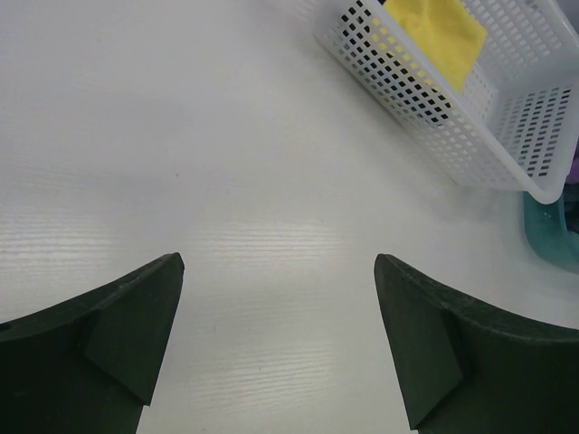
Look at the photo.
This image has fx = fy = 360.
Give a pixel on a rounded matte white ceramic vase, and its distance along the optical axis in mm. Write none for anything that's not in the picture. none
Point to any basket, then give the depth in mm. Write none for anything that's not in the picture. (426, 117), 371 millimetres
Find a yellow towel and give the pixel. Write none for anything that's not in the picture. (439, 37)
